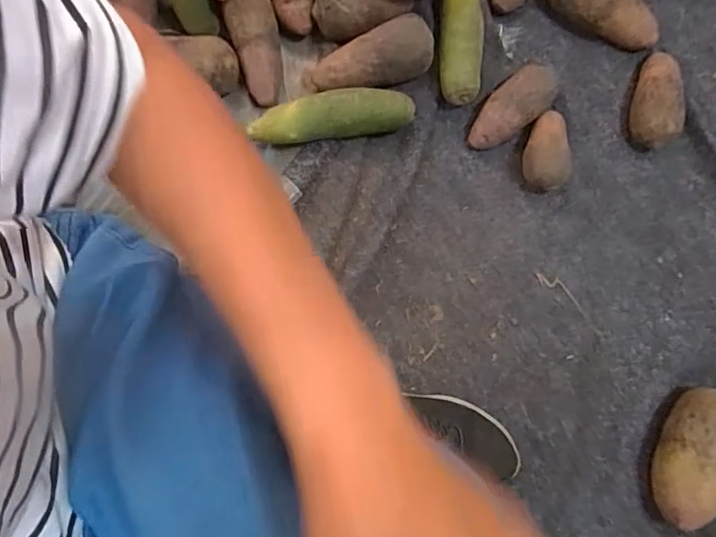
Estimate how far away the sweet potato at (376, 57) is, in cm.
70.4
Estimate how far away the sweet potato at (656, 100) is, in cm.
71.7
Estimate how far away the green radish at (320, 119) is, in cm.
69.0
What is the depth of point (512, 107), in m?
0.68
